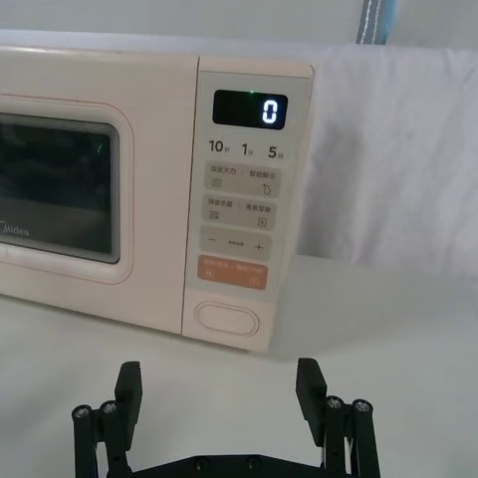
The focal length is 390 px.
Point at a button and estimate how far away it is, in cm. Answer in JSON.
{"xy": [231, 319], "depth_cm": 34.5}
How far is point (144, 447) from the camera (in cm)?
26.9
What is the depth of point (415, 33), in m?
0.608
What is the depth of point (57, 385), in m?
0.315
